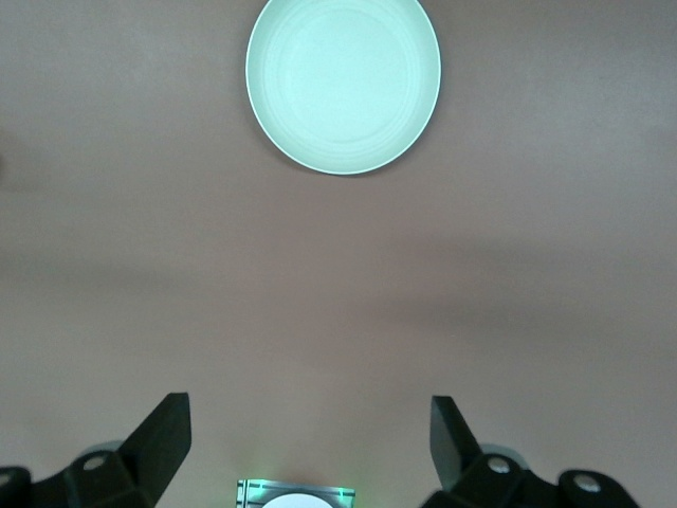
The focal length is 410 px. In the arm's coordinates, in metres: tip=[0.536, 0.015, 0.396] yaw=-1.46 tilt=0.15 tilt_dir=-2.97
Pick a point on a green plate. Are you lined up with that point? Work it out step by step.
Green plate: at (344, 84)
Going straight down, the gripper lands at: (326, 222)
Gap right in the picture: about 0.024 m
Gap up in the picture: about 0.170 m
Picture right, in the arm's axes = (cos(yaw), sin(yaw)) = (cos(-1.46), sin(-1.46)) = (0.111, -0.994)
Picture up, in the arm's axes = (-sin(yaw), cos(yaw)) = (0.994, 0.111)
Move = gap right * picture right + gap up * picture up = 0.024 * (0.111, -0.994) + 0.170 * (0.994, 0.111) = (0.172, -0.005) m
Target = tip + move = (0.536, 0.015) + (0.172, -0.005) = (0.708, 0.010) m
Distance to move = sqrt(0.172^2 + (-0.005)^2) = 0.172 m
Lined up (within 0.02 m)? 0.172 >= 0.02, so no
